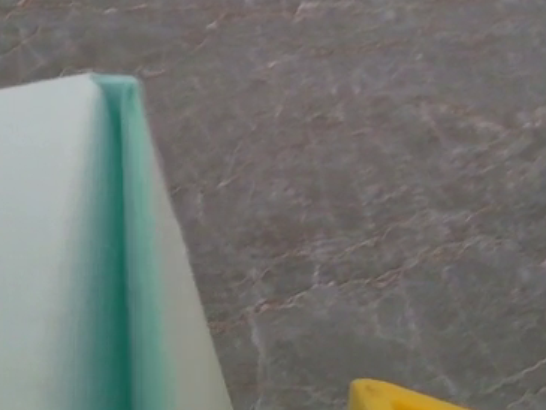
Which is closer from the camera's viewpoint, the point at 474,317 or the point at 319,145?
the point at 474,317

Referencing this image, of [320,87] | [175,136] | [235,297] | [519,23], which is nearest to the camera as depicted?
[235,297]

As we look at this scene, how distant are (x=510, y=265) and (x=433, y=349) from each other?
0.193ft

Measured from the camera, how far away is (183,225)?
26.3cm

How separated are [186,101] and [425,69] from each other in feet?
0.428

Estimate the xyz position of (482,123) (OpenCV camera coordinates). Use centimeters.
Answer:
(11.0, -4.3, 30.7)

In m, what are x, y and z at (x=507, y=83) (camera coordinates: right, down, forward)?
(0.129, -0.067, 0.319)

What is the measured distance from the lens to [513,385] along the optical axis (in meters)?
0.258

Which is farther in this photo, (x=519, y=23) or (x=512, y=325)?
(x=519, y=23)

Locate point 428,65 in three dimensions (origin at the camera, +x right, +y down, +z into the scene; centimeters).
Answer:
(8.5, -7.6, 31.6)

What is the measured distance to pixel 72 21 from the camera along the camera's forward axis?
0.294m

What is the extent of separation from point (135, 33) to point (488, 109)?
190 mm

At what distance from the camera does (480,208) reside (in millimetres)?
288

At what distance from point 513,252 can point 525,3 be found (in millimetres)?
159

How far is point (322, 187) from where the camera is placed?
0.917 ft

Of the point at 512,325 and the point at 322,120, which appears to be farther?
the point at 322,120

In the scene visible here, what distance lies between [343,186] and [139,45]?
0.125 metres

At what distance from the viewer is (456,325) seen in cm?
26.4

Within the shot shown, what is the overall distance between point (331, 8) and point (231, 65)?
2.73 inches

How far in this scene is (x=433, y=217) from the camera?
0.926ft

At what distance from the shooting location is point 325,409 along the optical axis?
243mm

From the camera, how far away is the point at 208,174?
0.274 metres

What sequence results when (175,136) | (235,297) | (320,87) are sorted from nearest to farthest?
(235,297)
(175,136)
(320,87)
